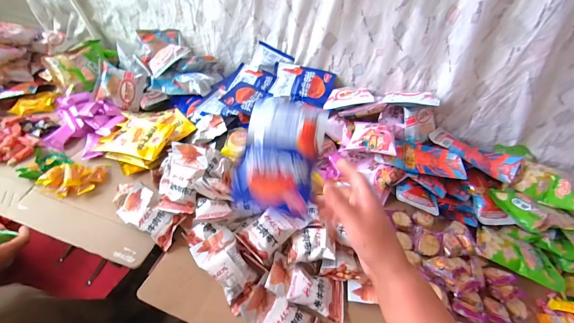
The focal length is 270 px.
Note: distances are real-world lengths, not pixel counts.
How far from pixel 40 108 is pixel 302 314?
2.892 ft

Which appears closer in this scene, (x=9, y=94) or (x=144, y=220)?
(x=144, y=220)

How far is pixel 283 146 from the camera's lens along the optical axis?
15.50 inches

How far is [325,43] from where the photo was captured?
70.9cm

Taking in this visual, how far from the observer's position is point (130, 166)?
0.65 metres

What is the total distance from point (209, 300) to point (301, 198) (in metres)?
0.26

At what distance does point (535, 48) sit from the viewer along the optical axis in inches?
21.87

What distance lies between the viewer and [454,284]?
0.48 metres

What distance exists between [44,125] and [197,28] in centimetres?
49.5

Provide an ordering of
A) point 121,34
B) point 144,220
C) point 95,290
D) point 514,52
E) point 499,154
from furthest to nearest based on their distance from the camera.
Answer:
point 121,34 → point 95,290 → point 499,154 → point 514,52 → point 144,220

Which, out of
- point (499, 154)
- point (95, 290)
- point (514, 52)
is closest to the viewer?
point (514, 52)

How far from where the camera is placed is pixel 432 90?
0.70 m

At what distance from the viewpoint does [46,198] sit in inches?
23.01

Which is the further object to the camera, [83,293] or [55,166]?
[83,293]

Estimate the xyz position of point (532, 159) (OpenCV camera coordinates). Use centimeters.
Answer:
(64.5, -0.6, 71.2)

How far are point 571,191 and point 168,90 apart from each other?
0.99 meters

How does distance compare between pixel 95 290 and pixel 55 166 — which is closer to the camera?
pixel 55 166

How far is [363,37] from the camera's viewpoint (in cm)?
68.0

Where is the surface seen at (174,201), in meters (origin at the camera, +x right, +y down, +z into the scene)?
(-0.221, 0.080, 0.533)

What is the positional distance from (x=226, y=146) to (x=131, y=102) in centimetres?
35.4

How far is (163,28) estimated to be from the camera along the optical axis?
856 millimetres

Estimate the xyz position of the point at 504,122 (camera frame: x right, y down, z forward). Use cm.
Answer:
(54.9, -9.9, 68.2)

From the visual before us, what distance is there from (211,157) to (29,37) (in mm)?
863
